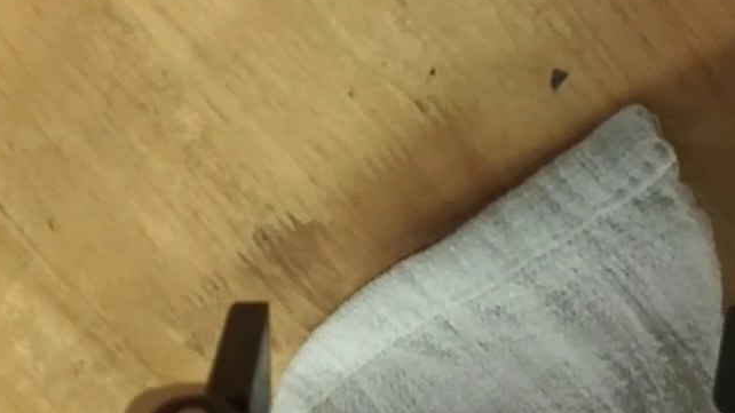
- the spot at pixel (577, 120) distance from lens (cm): 19
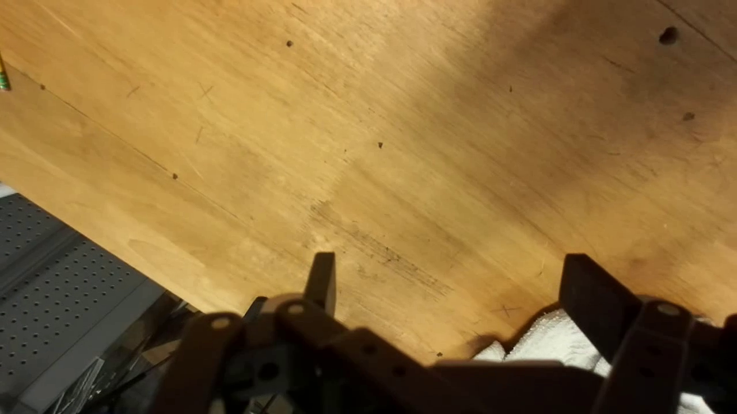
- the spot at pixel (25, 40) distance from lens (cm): 35
